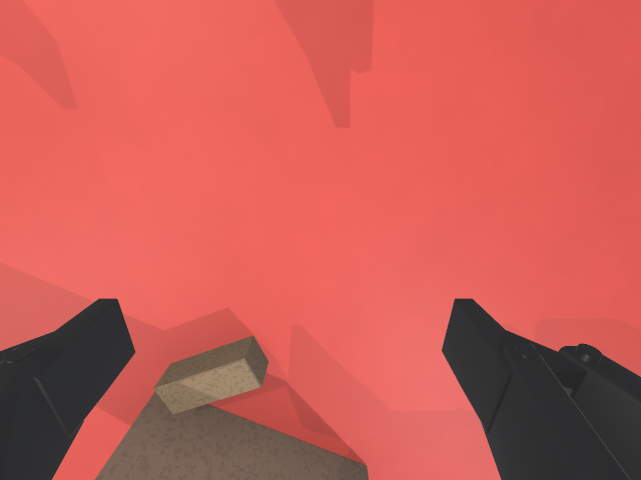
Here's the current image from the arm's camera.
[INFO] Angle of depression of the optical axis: 71 degrees
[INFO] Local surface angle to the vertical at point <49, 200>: 90 degrees
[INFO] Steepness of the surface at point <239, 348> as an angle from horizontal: 90 degrees
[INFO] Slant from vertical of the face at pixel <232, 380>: 90 degrees
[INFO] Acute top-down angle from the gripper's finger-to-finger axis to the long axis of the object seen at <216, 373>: 23 degrees
